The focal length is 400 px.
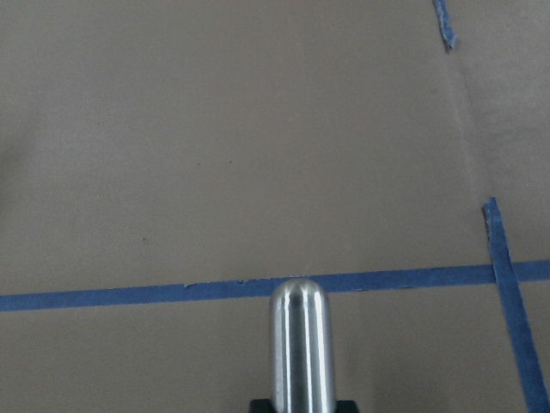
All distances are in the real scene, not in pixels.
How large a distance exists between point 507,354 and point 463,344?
0.019 meters

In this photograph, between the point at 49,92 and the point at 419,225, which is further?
the point at 49,92

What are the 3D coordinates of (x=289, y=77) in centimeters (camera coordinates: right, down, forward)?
(0.9, -9.1, 27.7)

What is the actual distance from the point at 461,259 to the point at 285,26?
20.5 cm

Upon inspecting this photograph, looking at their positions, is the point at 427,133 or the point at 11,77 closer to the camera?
the point at 427,133

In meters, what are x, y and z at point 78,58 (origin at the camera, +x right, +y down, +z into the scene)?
(-0.161, -0.123, 0.327)

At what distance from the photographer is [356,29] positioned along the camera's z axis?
0.282 meters

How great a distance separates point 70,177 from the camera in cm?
27.8

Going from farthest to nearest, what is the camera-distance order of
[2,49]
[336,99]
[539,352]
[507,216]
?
[2,49] > [336,99] > [507,216] > [539,352]

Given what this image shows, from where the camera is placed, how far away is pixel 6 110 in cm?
31.8

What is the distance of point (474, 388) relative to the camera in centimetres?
18.3

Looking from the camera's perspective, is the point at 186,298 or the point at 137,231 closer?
the point at 186,298

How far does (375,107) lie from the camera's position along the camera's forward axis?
254 millimetres

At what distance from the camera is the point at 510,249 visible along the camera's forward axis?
8.05 inches

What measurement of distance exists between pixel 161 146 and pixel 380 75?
154 millimetres

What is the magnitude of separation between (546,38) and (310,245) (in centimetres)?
20.0

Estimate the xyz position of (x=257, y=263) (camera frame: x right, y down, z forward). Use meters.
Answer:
(-0.010, 0.031, 0.228)

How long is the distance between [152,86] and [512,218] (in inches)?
9.94

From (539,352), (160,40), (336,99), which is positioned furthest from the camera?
(160,40)

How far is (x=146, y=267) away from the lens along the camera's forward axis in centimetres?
24.0

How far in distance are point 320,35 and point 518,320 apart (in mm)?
218

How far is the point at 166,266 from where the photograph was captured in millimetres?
238

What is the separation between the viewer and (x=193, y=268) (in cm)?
23.4
